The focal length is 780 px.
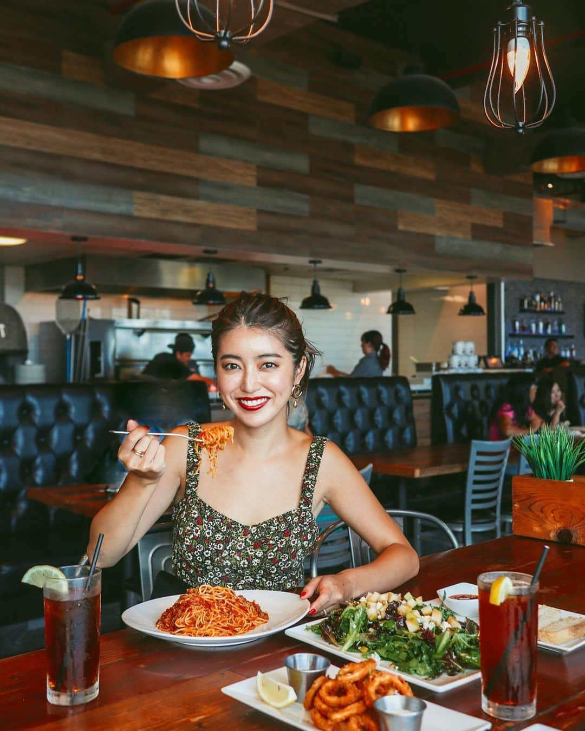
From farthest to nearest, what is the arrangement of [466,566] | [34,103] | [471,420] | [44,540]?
[471,420]
[34,103]
[44,540]
[466,566]

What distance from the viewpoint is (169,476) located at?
6.34 feet

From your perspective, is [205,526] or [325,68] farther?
[325,68]

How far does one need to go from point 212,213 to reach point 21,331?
2.97 metres

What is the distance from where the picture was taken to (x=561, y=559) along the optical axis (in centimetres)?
192

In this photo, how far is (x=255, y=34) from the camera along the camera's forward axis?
1.78 m

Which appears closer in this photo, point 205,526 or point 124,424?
point 205,526

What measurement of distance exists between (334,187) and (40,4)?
109 inches

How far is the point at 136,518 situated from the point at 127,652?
16.5 inches

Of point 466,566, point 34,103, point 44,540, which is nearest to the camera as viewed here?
point 466,566

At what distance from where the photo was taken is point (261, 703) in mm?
1044

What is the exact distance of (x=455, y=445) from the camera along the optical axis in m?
5.28

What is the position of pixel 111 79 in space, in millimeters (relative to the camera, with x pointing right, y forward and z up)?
(-1212, 5230, 1921)

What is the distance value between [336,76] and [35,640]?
211 inches

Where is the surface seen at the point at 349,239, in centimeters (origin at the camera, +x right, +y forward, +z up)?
(51, 696, 112)

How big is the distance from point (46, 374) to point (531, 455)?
8343 millimetres

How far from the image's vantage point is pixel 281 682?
43.7 inches

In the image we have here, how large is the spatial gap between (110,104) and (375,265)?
2.91 m

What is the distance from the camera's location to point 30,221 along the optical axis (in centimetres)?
507

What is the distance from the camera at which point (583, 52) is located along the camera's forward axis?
6.08 m

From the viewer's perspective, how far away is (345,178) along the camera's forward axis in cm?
691

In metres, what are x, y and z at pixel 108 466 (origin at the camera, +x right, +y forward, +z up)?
(-0.79, 3.37, -0.44)

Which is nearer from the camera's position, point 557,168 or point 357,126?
point 557,168
